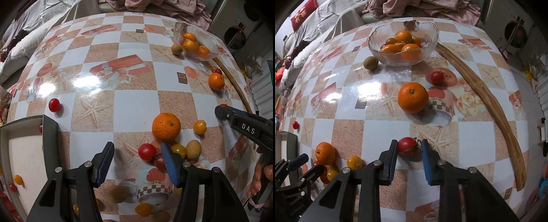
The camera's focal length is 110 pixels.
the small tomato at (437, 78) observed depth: 140mm.
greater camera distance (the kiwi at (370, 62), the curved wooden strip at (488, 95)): The kiwi.
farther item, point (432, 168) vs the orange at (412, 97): The orange at (412, 97).
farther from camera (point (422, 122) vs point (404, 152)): Point (422, 122).
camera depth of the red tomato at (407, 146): 112mm.
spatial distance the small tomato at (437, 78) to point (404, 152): 109mm.
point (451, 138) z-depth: 126mm.
